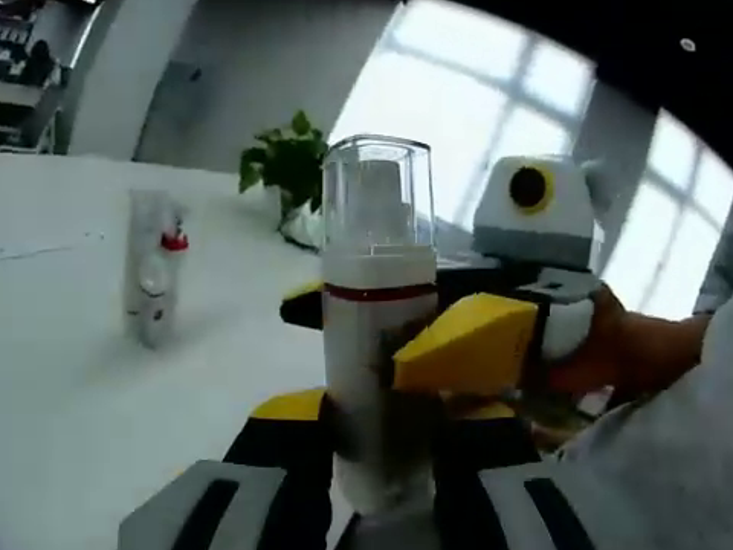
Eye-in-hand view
What's the camera depth reading for the point at (403, 11)? Roughly is fine.

2.0 metres

Please tell me the depth of the point at (535, 89) as seen from the camera. Roughly is fine.

1.9 metres

what's the real distance the point at (298, 135) to the point at (377, 284)
Roughly is fine.

1.1 metres

From where this photo was taken, how far away is the point at (377, 284)? Roughly is fine.

0.1 metres

Depth to the point at (663, 236), please. Roughly is fine.

1.9 metres

What's nearer the camera in this picture, the point at (298, 135) or the point at (370, 104)?

the point at (298, 135)

